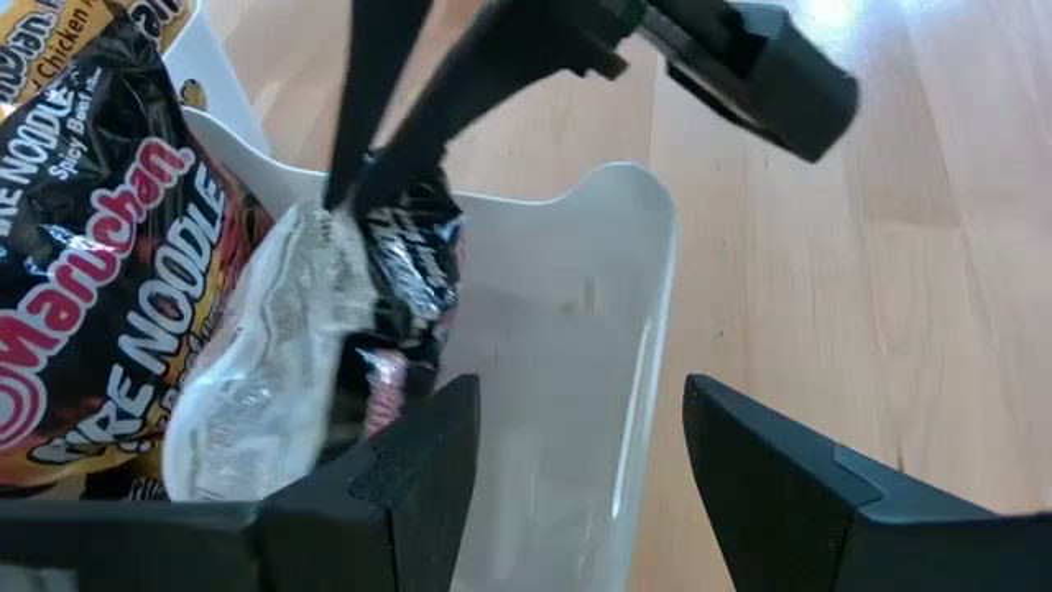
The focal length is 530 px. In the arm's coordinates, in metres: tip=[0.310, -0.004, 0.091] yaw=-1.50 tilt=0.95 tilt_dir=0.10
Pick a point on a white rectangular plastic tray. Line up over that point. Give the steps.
White rectangular plastic tray: at (556, 337)
Where the gripper would land: (571, 511)
Error right in the image ≈ -0.004 m
Error up in the image ≈ 0.069 m
Image right, in the arm's axes = (cos(yaw), sin(yaw)) = (cos(-1.50), sin(-1.50)) = (0.071, -0.997)
Image up, in the arm's axes = (-sin(yaw), cos(yaw)) = (0.997, 0.071)
Move = error right · image right + error up · image up = -0.004 · (0.071, -0.997) + 0.069 · (0.997, 0.071) = (0.069, 0.009) m
Target = tip + move = (0.310, -0.004) + (0.069, 0.009) = (0.379, 0.005) m
Length of the move = √(0.069² + 0.009²) = 0.070 m
Already lined up (within 0.02 m)? 0.070 ≥ 0.02, so no
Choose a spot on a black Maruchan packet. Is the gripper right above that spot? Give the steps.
Black Maruchan packet: at (119, 314)
Where the gripper would land: (571, 511)
Error right in the image ≈ -0.128 m
Error up in the image ≈ 0.035 m
Image right, in the arm's axes = (cos(yaw), sin(yaw)) = (cos(-1.50), sin(-1.50)) = (0.071, -0.997)
Image up, in the arm's axes = (-sin(yaw), cos(yaw)) = (0.997, 0.071)
Move = error right · image right + error up · image up = -0.128 · (0.071, -0.997) + 0.035 · (0.997, 0.071) = (0.026, 0.130) m
Target = tip + move = (0.310, -0.004) + (0.026, 0.130) = (0.336, 0.126) m
Length of the move = √(0.026² + 0.130²) = 0.133 m
Lined up (within 0.02 m)? 0.133 ≥ 0.02, so no
